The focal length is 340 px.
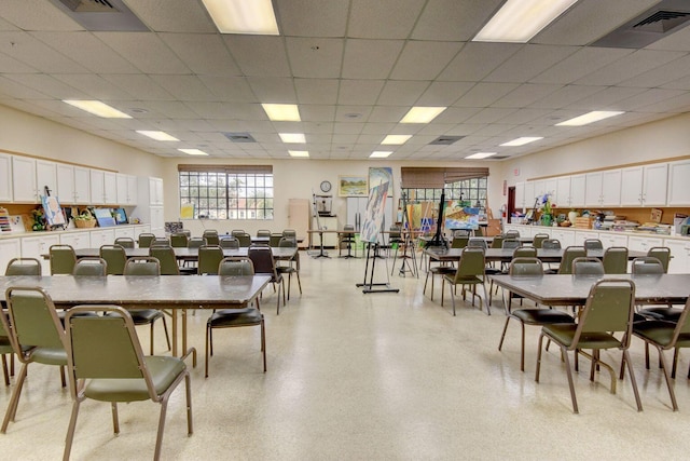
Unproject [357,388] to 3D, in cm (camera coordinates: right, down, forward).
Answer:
(10, 133, 289)

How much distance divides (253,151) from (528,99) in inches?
301

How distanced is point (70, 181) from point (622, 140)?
1220cm

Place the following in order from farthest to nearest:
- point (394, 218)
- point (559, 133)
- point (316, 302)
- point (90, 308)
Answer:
point (394, 218) → point (559, 133) → point (316, 302) → point (90, 308)

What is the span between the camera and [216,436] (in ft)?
7.45

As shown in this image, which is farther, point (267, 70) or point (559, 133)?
point (559, 133)

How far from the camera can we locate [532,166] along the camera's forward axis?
36.0ft

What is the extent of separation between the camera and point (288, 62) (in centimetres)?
418

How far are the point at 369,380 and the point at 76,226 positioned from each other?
793cm

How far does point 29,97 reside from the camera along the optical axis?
18.4ft

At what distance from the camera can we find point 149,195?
980 centimetres

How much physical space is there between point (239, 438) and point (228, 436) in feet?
0.28

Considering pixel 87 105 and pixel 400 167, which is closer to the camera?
pixel 87 105

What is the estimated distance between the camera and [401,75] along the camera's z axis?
4.56 m

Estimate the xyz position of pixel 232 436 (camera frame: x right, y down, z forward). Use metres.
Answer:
(-0.75, 1.37, 2.27)

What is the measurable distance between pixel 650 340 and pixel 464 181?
415 inches

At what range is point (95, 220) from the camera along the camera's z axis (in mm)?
8234

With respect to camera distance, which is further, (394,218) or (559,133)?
(394,218)

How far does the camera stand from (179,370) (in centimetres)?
219

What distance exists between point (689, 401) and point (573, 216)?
23.4 ft

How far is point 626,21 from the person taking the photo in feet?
10.8

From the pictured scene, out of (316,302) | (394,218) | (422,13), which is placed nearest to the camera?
(422,13)

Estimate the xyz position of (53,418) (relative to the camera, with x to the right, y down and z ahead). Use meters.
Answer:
(-2.08, 1.34, 2.45)
